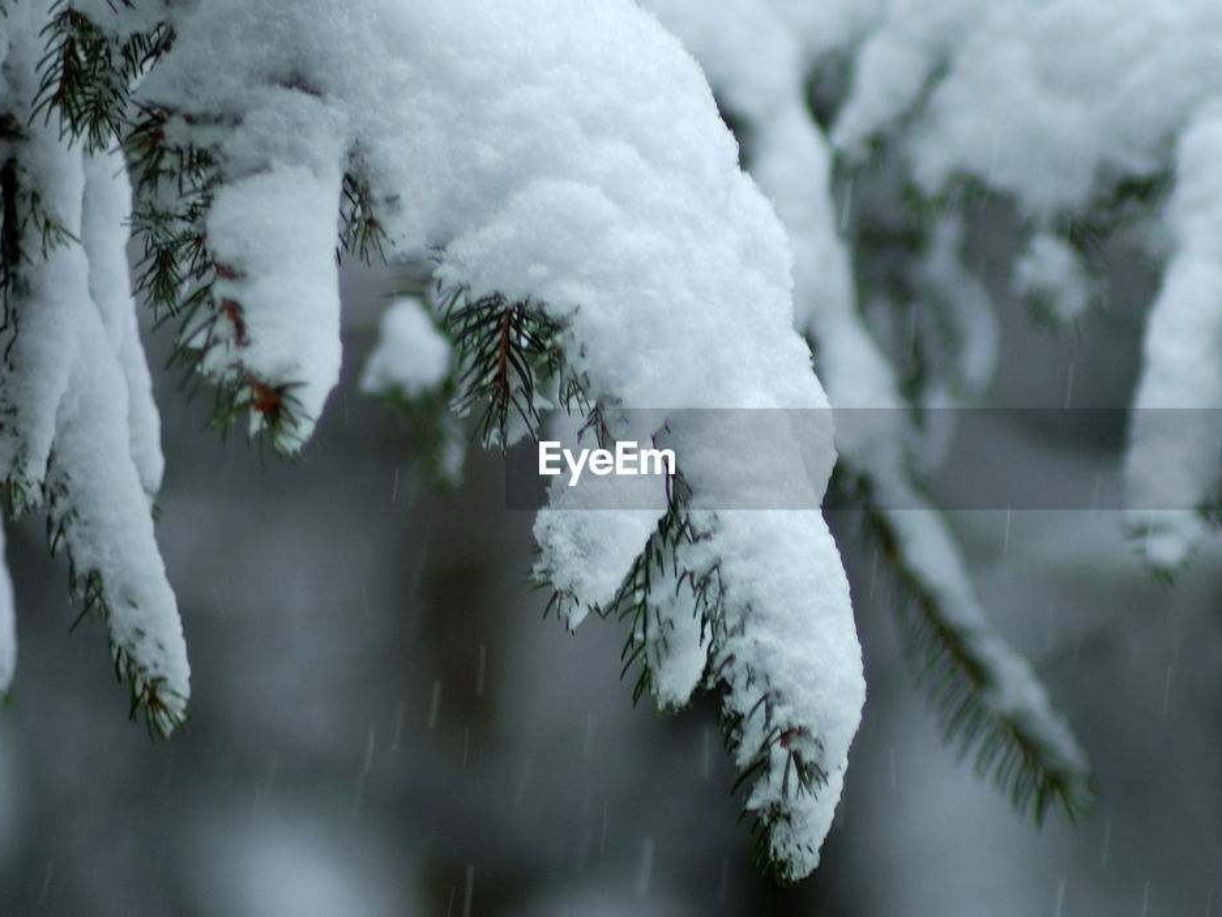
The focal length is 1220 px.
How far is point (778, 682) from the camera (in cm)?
31.2
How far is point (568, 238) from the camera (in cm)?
31.6
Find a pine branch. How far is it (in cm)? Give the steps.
Position in the image: (744, 728)
Edges: (648, 541), (811, 865)
Apparent size = sqrt((811 - 648)**2 + (865 - 541)**2) = 363 px
Real size ~ 9.5 cm
Depth = focal length * real size / apparent size = 1220 * 9.5 / 363 = 31.9 cm
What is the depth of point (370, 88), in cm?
32.6
